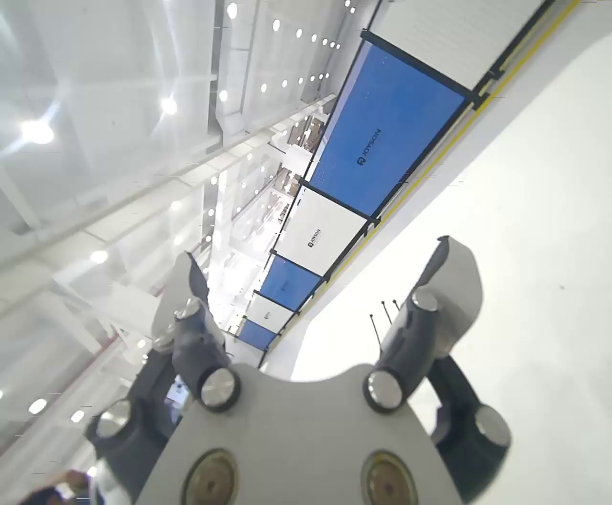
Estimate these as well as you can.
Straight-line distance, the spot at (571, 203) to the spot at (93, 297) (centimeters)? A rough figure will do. 432
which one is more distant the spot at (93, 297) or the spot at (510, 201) spot at (93, 297)
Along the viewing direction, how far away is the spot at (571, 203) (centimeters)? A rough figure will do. 22
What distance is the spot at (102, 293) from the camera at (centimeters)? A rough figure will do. 294
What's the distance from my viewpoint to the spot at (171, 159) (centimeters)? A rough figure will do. 342
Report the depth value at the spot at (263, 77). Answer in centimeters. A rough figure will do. 377
